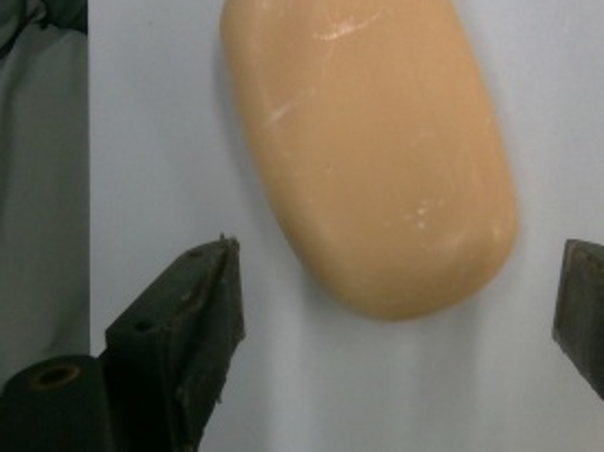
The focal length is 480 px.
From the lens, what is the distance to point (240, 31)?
101mm

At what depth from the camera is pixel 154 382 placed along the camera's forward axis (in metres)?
0.063

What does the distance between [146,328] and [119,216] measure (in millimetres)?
74

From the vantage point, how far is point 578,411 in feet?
0.433

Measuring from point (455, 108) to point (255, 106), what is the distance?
0.042 m

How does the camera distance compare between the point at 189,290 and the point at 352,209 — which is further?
the point at 352,209

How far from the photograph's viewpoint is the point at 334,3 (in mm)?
97

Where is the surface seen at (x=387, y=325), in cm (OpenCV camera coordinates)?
(2.4, 2.8, 13.2)

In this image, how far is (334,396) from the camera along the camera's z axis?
135 mm

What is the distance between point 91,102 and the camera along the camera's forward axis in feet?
0.427

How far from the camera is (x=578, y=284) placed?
0.084m

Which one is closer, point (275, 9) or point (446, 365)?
point (275, 9)

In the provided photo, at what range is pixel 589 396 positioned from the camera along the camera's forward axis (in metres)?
0.131

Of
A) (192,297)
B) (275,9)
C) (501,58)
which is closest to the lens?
(192,297)

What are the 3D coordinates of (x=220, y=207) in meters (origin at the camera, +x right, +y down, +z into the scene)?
(-0.021, -0.005, 0.131)

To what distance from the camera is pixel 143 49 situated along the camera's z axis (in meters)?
0.128

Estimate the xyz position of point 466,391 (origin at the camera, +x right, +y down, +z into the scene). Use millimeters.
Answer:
(48, 48, 133)

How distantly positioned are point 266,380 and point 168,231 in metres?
0.050

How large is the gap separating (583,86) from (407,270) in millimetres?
74

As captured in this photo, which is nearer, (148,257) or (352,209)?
(352,209)

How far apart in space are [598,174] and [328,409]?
0.101 m

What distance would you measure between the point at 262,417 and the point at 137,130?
0.086 metres

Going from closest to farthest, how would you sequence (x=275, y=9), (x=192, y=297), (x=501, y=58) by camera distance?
1. (x=192, y=297)
2. (x=275, y=9)
3. (x=501, y=58)
